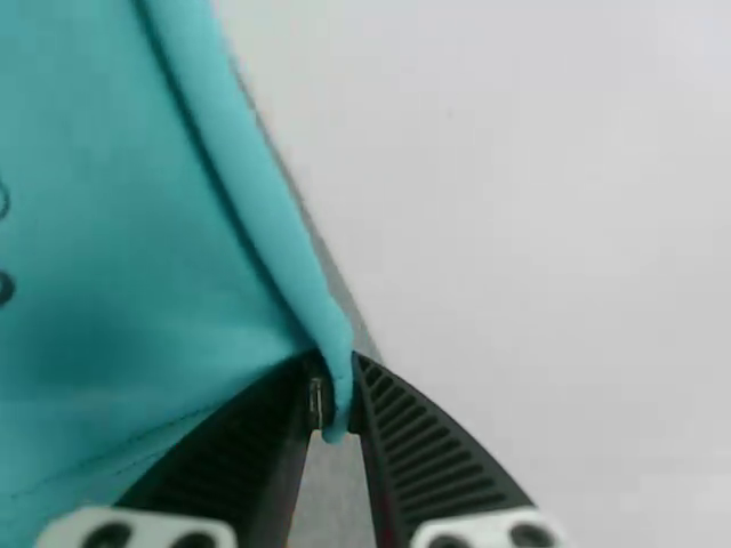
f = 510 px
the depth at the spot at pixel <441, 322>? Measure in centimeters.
41.5 centimeters
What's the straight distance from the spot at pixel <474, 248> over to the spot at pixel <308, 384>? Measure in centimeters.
29.3 centimeters
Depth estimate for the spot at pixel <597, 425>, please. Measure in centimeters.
40.6 centimeters
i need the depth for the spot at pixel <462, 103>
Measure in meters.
0.351 meters
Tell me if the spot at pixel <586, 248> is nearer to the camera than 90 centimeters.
Yes
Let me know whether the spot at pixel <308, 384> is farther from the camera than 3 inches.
Yes
